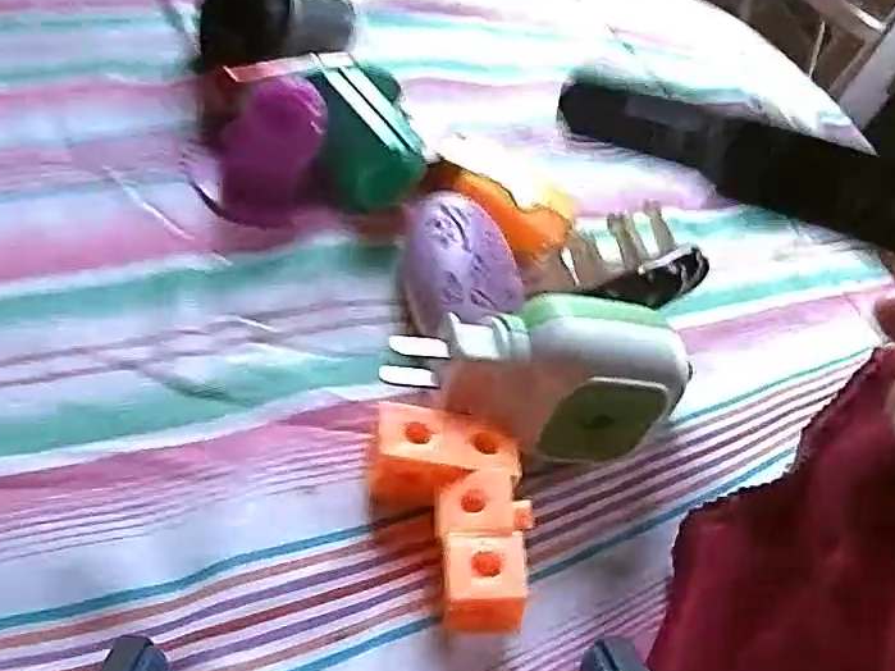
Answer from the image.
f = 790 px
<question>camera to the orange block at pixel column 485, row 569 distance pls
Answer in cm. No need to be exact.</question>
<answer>about 20 cm</answer>
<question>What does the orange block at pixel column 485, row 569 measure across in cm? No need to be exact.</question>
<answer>about 2 cm</answer>
